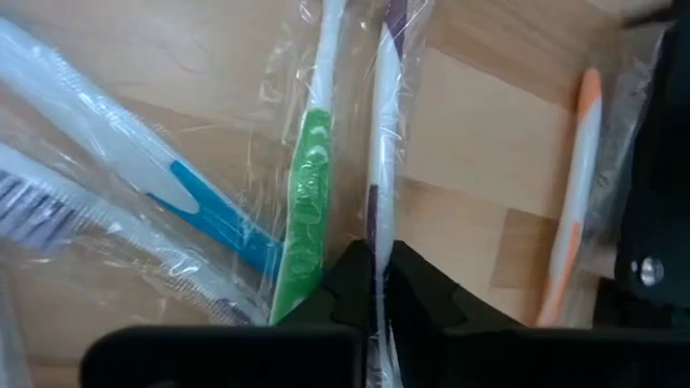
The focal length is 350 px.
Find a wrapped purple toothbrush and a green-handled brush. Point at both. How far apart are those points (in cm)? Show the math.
Wrapped purple toothbrush: at (384, 128), depth ≈ 10.5 cm
Green-handled brush: at (307, 216), depth ≈ 9.3 cm
Offset across the image ≈ 3.3 cm
Depth offset = 10.5 - 9.3 = 1.2 cm
Distance = √(offset across the image² + depth offset²) = √(3.3² + 1.2²) = 3.5 cm
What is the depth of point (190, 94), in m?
0.09
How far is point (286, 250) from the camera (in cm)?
9.3
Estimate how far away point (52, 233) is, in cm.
8.2
